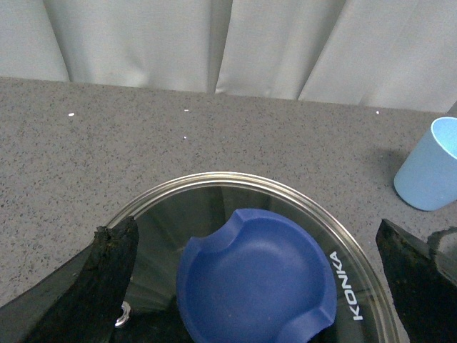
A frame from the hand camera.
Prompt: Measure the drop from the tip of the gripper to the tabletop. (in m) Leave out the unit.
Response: 0.149

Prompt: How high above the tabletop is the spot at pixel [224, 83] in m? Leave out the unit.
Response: 0.019

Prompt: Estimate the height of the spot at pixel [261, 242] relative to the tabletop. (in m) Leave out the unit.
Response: 0.134

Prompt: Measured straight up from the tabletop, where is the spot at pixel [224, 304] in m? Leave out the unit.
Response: 0.132

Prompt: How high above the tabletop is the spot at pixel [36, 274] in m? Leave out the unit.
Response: 0.000

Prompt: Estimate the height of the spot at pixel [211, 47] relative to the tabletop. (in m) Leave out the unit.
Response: 0.065

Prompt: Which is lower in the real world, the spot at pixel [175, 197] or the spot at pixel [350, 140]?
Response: spot at pixel [350, 140]

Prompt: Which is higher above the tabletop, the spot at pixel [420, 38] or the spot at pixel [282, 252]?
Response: spot at pixel [282, 252]

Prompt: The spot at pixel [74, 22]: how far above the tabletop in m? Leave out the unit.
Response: 0.073

